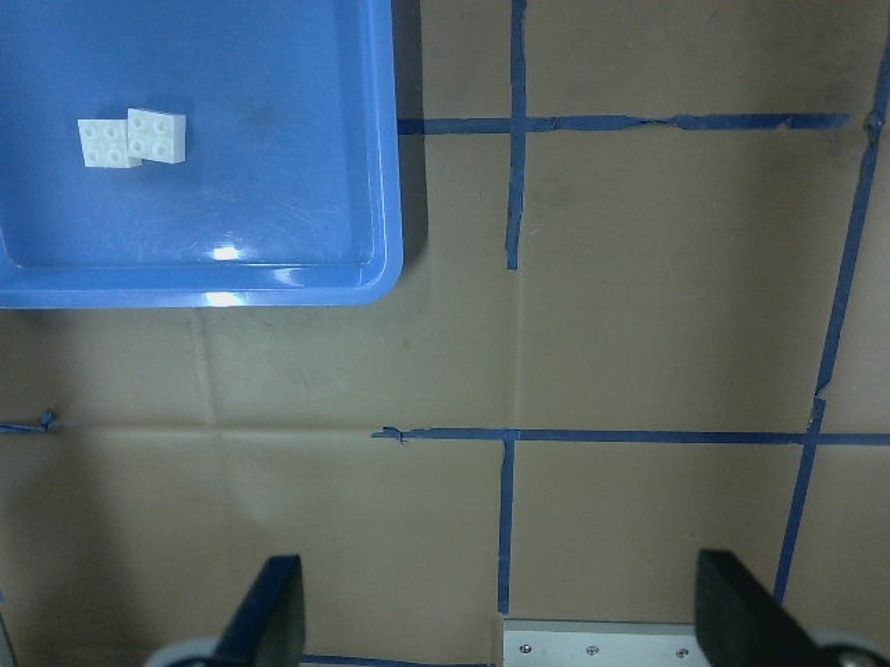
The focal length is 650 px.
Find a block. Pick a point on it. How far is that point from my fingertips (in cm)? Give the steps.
Where the fingertips would meet: at (495, 566), depth ≈ 16.0 cm
Block: at (156, 132), depth ≈ 44.0 cm
Forward = object depth - fingertip depth = 44.0 - 16.0 = 28.0 cm
Right of the fingertips ≈ -21.0 cm
Down from the fingertips ≈ -19.5 cm
Distance = √(forward² + right² + down²) = √(28.0² + (-21.0)² + (-19.5)²) = 40.1 cm
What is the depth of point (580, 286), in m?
0.480
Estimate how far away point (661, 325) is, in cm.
48.7
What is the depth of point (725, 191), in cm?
45.1
